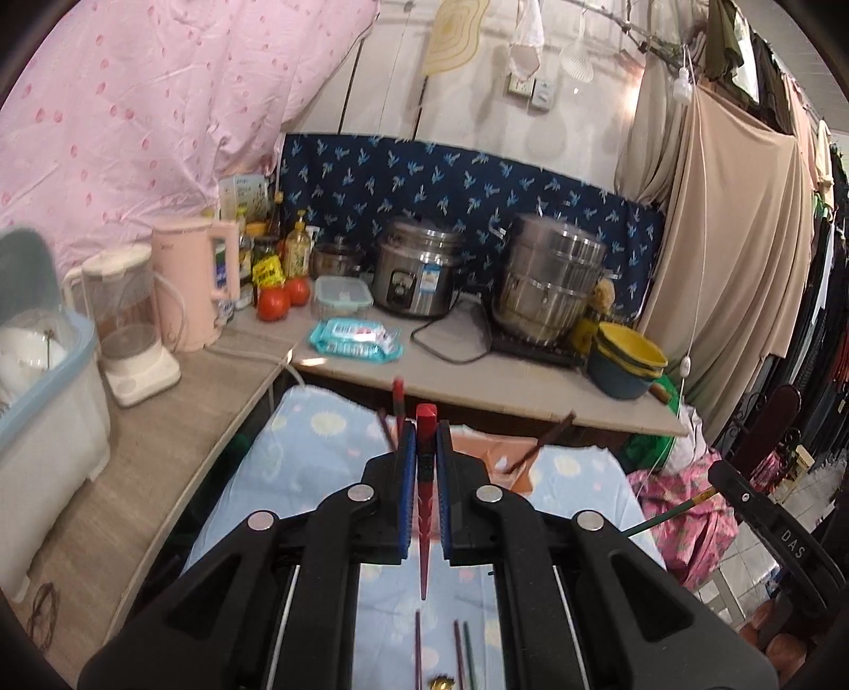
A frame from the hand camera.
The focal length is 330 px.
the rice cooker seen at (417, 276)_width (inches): 8.6
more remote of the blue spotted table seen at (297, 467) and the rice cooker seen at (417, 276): rice cooker
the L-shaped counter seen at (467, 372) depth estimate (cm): 74.1
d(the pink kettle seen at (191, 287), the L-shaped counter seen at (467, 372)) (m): 0.608
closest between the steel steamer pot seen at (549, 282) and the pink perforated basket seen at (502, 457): pink perforated basket
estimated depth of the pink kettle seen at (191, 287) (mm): 477
